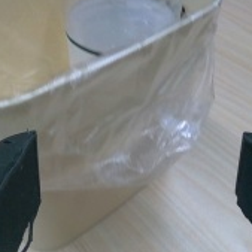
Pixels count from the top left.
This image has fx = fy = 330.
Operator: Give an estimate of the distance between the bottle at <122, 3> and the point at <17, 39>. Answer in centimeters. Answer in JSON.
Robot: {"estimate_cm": 15.2}
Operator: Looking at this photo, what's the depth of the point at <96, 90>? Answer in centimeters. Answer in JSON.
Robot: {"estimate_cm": 13.5}
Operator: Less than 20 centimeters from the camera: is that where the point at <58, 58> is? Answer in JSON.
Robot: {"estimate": false}
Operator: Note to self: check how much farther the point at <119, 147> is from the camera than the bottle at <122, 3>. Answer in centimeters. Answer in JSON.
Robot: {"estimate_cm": 2.4}
